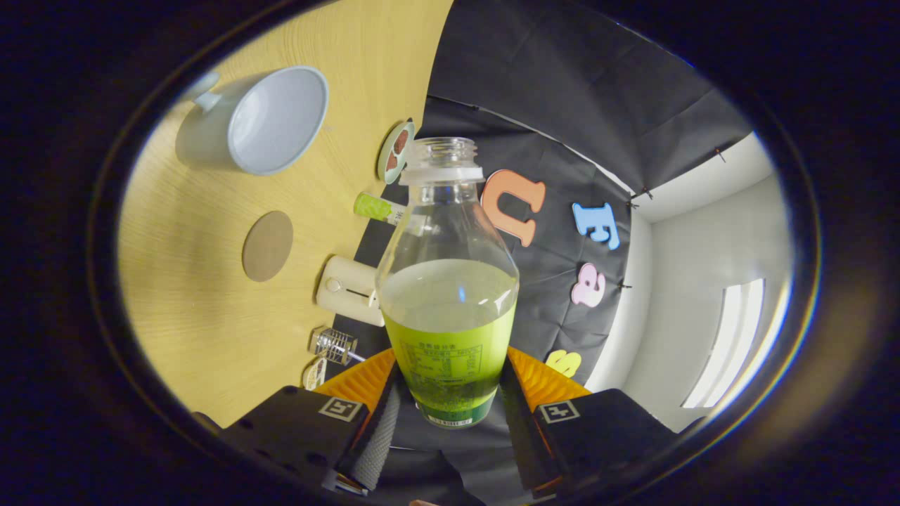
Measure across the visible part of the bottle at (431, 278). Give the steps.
Actual size ≈ 5.7 cm
Opposite edges: (377, 269), (516, 294)
Apparent size = √((516 - 377)² + (294 - 269)²) = 141 px
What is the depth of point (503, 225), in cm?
85.3
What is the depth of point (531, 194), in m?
0.90
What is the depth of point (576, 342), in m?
0.96
